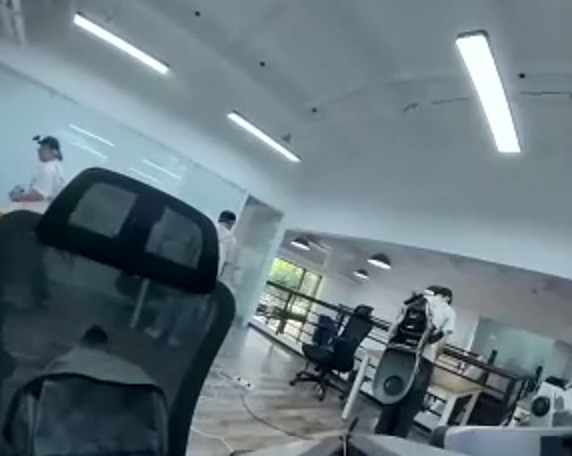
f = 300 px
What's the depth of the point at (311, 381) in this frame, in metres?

3.26 meters

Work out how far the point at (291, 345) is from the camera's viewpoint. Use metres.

4.77 meters

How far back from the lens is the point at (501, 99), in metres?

1.79 meters

